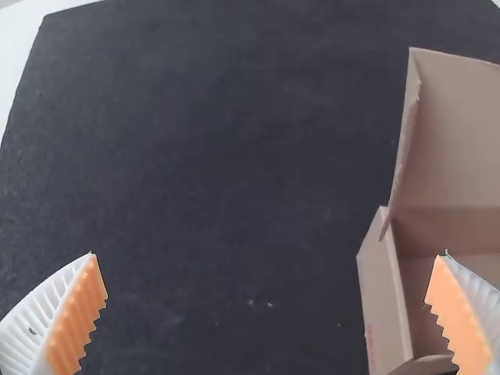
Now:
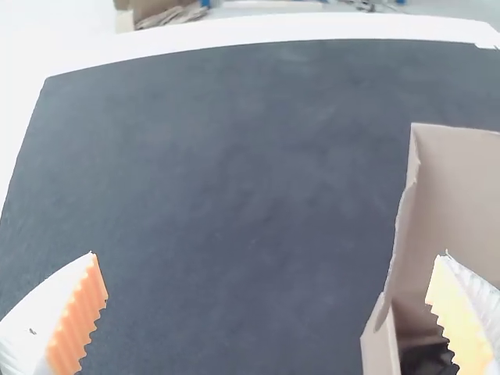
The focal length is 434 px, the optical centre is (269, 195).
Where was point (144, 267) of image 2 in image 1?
[144, 187]
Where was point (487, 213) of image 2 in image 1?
[481, 139]
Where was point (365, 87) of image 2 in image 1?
[359, 23]
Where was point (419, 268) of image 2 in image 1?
[416, 186]
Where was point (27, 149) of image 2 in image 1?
[26, 82]
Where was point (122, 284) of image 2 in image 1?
[122, 205]
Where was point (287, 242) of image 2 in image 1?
[284, 163]
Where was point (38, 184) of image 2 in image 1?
[38, 114]
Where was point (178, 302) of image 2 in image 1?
[178, 221]
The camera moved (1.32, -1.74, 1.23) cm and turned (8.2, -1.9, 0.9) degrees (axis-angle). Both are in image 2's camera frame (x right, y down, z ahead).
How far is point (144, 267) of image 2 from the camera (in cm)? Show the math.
Match in image 1: (144, 187)
Lens distortion: too large to triangulate
Depth ≈ 42.1 cm
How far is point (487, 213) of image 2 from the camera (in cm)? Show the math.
Match in image 1: (481, 139)
Lens distortion: too large to triangulate
Depth ≈ 28.5 cm
